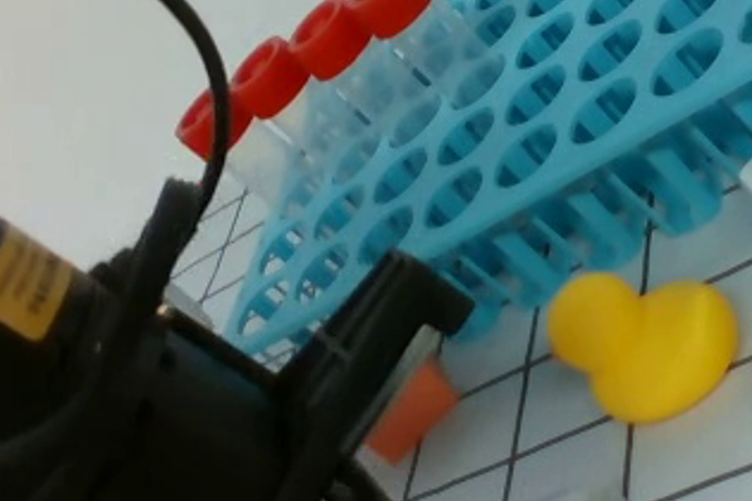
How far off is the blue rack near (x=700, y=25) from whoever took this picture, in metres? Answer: 0.441 metres
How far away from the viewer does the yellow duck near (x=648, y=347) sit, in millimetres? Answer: 407 millimetres
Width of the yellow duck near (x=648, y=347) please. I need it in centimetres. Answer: 3.7 centimetres
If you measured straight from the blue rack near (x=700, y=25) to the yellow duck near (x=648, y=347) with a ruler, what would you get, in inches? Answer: 4.1 inches
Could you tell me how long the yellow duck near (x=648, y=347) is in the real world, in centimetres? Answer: 5.4 centimetres
